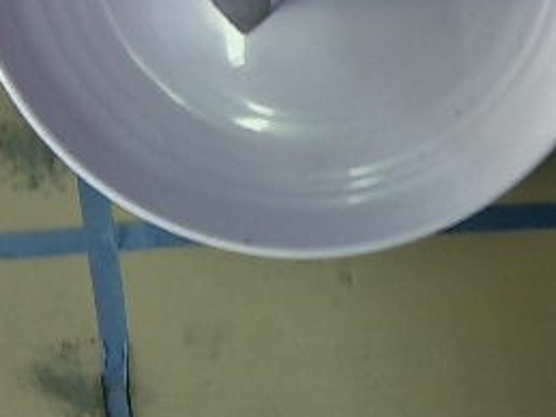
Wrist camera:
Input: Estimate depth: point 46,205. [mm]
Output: 346 mm
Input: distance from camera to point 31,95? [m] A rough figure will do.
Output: 0.31 m
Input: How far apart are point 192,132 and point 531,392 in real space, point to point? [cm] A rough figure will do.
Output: 15 cm
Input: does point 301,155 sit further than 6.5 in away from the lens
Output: yep
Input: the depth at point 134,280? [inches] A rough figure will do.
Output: 14 in
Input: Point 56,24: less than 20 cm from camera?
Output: nope
